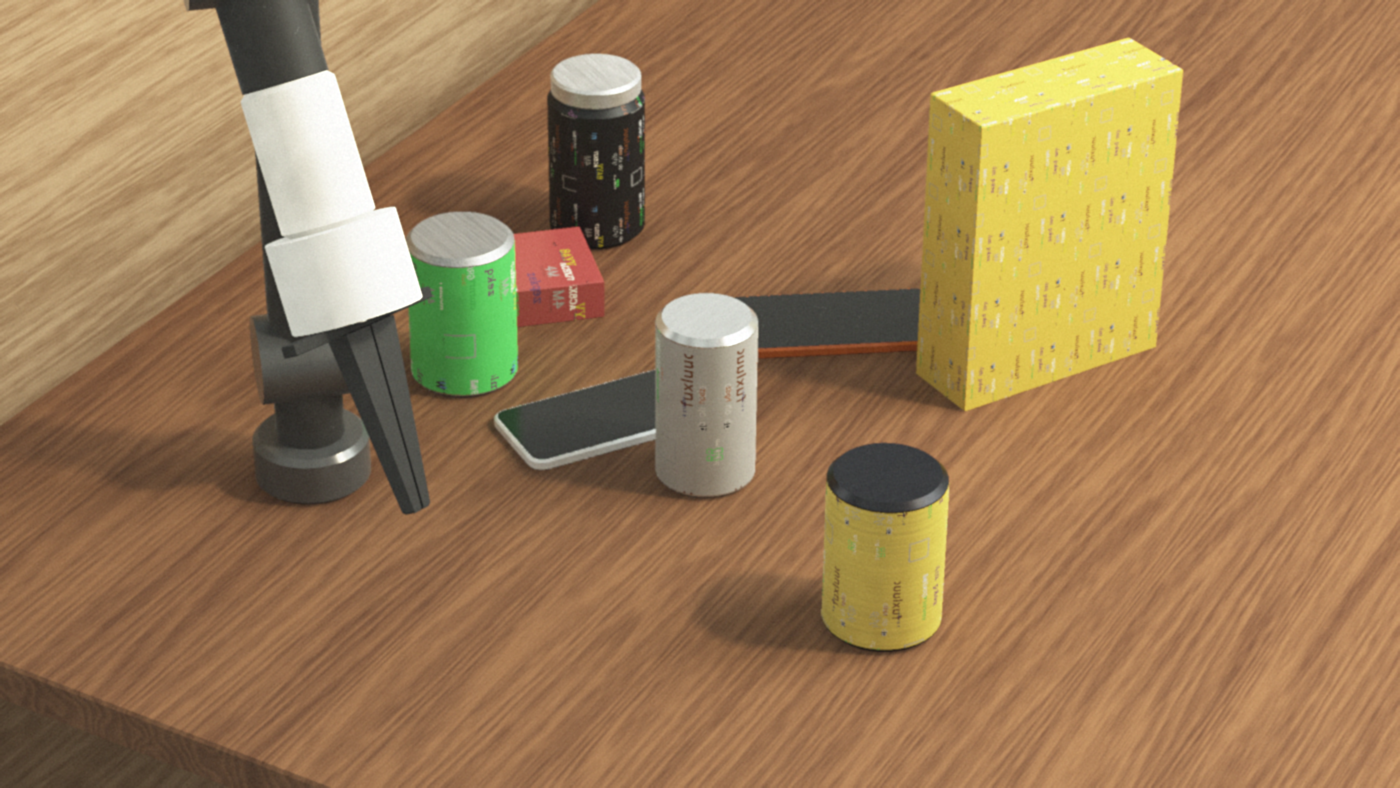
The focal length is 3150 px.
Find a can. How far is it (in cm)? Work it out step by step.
Pixel: (463, 304)
Edge pixels: (459, 212), (464, 397)
Size in pixels = sqrt((464 - 459)^2 + (397 - 212)^2) = 185 px
Real size: about 12.7 cm
Depth = focal length * real size / size in pixels = 3150 * 12.7 / 185 = 216.2 cm
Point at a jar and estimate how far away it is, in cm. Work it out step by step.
Pixel: (597, 149)
Edge pixels: (596, 54), (596, 248)
Size in pixels = 248 - 54 = 194 px
Real size: about 14.3 cm
Depth = focal length * real size / size in pixels = 3150 * 14.3 / 194 = 232.2 cm
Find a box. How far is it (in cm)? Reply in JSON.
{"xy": [556, 278], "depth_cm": 225.2}
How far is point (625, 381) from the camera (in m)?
2.176
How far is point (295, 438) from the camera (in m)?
2.047
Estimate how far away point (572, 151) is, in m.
2.305
